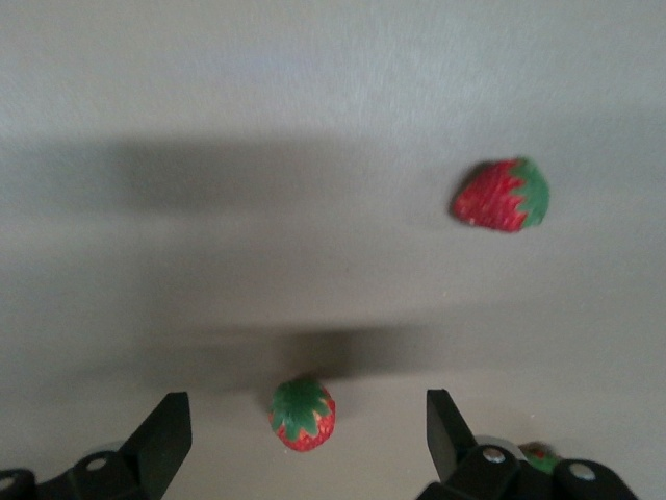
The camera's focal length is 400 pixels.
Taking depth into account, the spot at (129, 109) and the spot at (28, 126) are 4.0 cm apart.
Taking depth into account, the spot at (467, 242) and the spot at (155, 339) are 15.4 cm apart.
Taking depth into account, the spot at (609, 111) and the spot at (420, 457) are 19.5 cm apart.
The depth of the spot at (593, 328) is 20.4 cm.
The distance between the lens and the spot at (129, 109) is 16.0 cm.
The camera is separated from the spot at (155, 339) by 19.0 cm.
